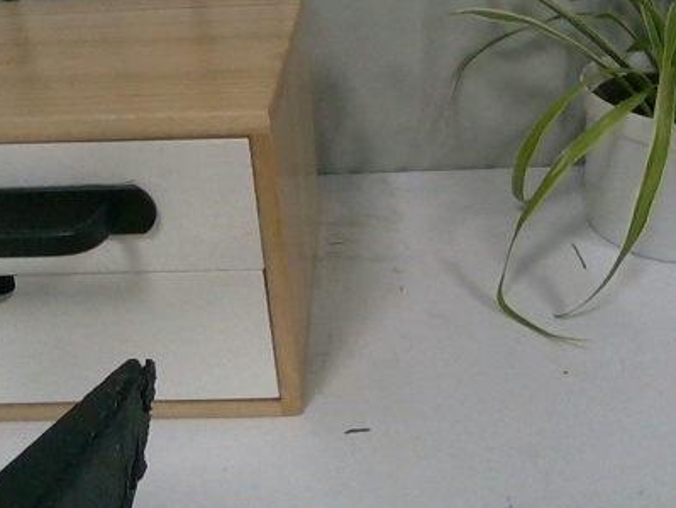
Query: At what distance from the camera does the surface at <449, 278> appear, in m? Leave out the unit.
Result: 0.551
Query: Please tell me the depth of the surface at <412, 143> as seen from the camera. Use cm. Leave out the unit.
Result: 67.6
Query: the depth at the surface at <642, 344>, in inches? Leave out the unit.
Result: 18.9
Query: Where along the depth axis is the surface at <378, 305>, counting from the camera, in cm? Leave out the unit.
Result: 52.7
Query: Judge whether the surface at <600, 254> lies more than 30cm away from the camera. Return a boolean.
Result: True
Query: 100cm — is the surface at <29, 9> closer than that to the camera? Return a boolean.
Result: True
